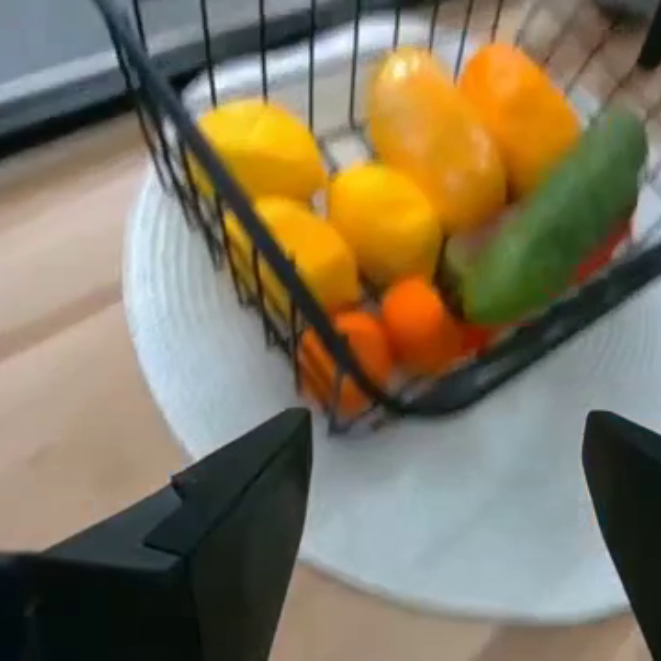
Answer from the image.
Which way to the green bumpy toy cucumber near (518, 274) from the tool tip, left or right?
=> right
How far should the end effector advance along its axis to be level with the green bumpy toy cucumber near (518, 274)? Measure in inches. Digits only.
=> 6.0
